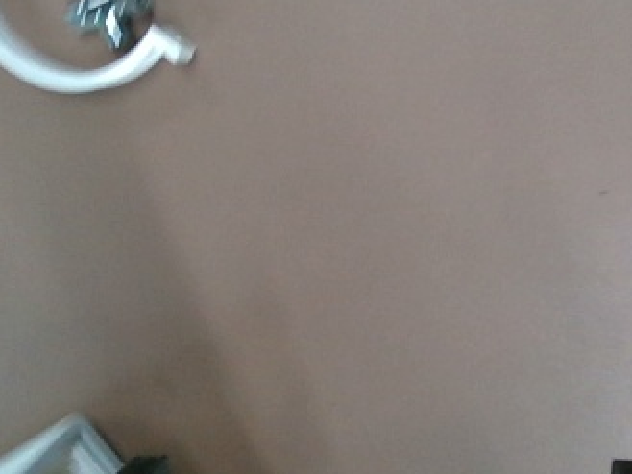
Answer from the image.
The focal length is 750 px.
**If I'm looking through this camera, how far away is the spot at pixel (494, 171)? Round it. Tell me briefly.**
Roughly 0.51m.

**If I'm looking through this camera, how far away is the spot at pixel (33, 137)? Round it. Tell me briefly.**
Roughly 0.60m.

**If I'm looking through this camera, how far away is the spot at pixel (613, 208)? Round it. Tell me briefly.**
Roughly 0.50m.

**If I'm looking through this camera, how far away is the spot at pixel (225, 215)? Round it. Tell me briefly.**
Roughly 0.58m.

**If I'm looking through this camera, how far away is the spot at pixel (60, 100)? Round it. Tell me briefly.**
Roughly 0.58m.

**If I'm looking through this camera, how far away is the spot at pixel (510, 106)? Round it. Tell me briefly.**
Roughly 0.50m.

